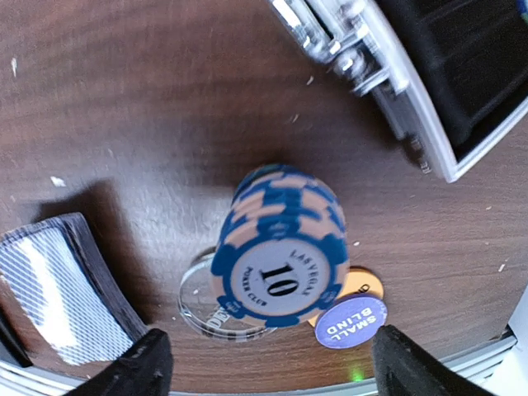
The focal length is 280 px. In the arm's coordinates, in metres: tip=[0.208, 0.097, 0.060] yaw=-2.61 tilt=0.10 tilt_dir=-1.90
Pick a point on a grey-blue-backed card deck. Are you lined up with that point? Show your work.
Grey-blue-backed card deck: at (49, 289)
Going straight down, the gripper lands at: (263, 267)
Error right in the image ≈ -0.108 m
Error up in the image ≈ 0.006 m, after correcting for the viewing angle (in raw pixels, the point is below the landing spot)
Image right, in the arm's axes = (cos(yaw), sin(yaw)) = (cos(-2.61), sin(-2.61)) = (-0.862, -0.507)
Image up, in the arm's axes = (-sin(yaw), cos(yaw)) = (0.507, -0.862)
Move = error right × image right + error up × image up = -0.108 × (-0.862, -0.507) + 0.006 × (0.507, -0.862) = (0.096, 0.050) m
Goal = tip + move = (0.208, 0.097) + (0.096, 0.050) = (0.304, 0.147) m
Length of the move = √(0.096² + 0.050²) = 0.108 m
Lined up (within 0.02 m)? 0.108 ≥ 0.02, so no
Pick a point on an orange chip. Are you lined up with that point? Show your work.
Orange chip: at (369, 285)
Going straight down, the gripper lands at: (263, 267)
Error right in the image ≈ 0.062 m
Error up in the image ≈ -0.018 m
Image right, in the arm's axes = (cos(yaw), sin(yaw)) = (cos(-2.61), sin(-2.61)) = (-0.862, -0.507)
Image up, in the arm's axes = (-sin(yaw), cos(yaw)) = (0.507, -0.862)
Move = error right × image right + error up × image up = 0.062 × (-0.862, -0.507) + (-0.018) × (0.507, -0.862) = (-0.063, -0.016) m
Goal = tip + move = (0.208, 0.097) + (-0.063, -0.016) = (0.145, 0.081) m
Length of the move = √((-0.063)² + (-0.016)²) = 0.065 m
Lined up (within 0.02 m)? 0.065 ≥ 0.02, so no
